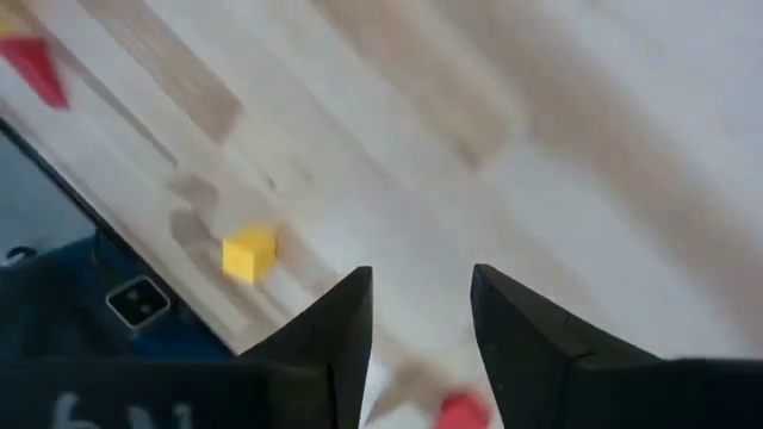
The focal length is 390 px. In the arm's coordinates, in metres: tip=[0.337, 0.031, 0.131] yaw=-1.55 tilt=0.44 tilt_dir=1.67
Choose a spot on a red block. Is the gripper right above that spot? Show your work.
Red block: pixel (22, 49)
Going straight down, the gripper lands at: (506, 166)
Gap right in the picture ~ -0.398 m
Gap up in the picture ~ 0.065 m
Picture right, in the arm's axes = (cos(yaw), sin(yaw)) = (cos(-1.55), sin(-1.55)) = (0.021, -1.000)
Picture up, in the arm's axes = (-sin(yaw), cos(yaw)) = (1.000, 0.021)
Move = gap right * picture right + gap up * picture up = -0.398 * (0.021, -1.000) + 0.065 * (1.000, 0.021) = (0.057, 0.399) m
Target = tip + move = (0.337, 0.031) + (0.057, 0.399) = (0.394, 0.430) m
Distance to move = sqrt(0.057**2 + 0.399**2) = 0.403 m
Lined up (within 0.02 m)? 0.403 >= 0.02, so no
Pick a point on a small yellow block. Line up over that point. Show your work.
Small yellow block: pixel (250, 244)
Going straight down, the gripper lands at: (506, 166)
Gap right in the picture ~ -0.182 m
Gap up in the picture ~ -0.077 m
Picture right, in the arm's axes = (cos(yaw), sin(yaw)) = (cos(-1.55), sin(-1.55)) = (0.021, -1.000)
Picture up, in the arm's axes = (-sin(yaw), cos(yaw)) = (1.000, 0.021)
Move = gap right * picture right + gap up * picture up = -0.182 * (0.021, -1.000) + (-0.077) * (1.000, 0.021) = (-0.081, 0.180) m
Target = tip + move = (0.337, 0.031) + (-0.081, 0.180) = (0.256, 0.211) m
Distance to move = sqrt((-0.081)**2 + 0.180**2) = 0.197 m
Lined up before moving (within 0.02 m)? 0.197 >= 0.02, so no
